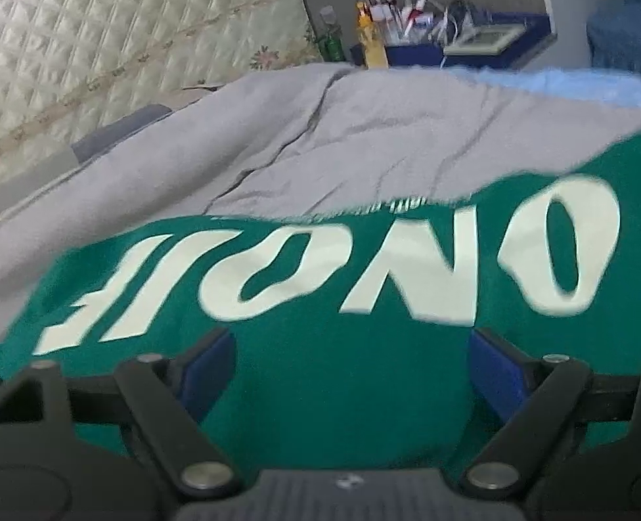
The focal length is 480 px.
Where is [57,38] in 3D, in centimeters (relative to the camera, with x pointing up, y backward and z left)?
(39.9, -73.5, 49.6)

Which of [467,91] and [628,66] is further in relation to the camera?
[628,66]

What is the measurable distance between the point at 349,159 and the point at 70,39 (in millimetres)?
619

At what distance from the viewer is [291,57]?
1.063 meters

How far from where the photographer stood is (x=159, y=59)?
2.850ft

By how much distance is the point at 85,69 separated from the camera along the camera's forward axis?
2.588 ft

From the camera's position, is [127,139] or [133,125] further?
[133,125]

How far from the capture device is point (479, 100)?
51.7 centimetres

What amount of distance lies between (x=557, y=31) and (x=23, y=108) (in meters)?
1.246

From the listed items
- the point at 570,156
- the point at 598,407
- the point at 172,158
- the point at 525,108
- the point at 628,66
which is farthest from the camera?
the point at 628,66

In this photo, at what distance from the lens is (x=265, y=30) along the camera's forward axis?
0.996 metres

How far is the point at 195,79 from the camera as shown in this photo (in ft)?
3.058

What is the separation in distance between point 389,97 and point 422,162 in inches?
5.60

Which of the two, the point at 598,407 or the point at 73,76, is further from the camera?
the point at 73,76

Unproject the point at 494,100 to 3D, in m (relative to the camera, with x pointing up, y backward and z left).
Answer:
(0.183, -0.510, -0.200)

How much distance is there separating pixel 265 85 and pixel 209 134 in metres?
0.127

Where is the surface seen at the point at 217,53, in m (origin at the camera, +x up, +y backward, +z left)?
(0.434, -0.944, 0.223)

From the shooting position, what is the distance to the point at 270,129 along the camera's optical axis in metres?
0.612

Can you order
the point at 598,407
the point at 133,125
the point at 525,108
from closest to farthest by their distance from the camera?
the point at 598,407, the point at 525,108, the point at 133,125

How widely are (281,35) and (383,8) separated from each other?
0.341 metres

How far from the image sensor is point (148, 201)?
1.792 ft

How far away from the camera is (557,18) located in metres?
1.029

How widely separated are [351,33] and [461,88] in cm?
75.3
